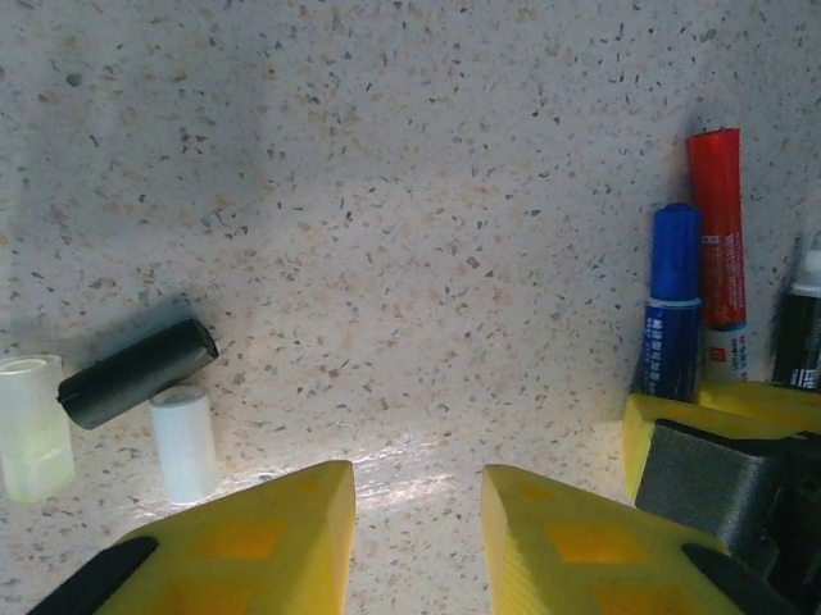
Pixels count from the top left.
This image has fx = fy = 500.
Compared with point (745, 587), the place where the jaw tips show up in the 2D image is higher.
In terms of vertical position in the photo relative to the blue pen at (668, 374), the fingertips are further down.
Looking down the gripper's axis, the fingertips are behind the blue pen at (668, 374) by 3 inches.
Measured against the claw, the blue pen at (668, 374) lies right.
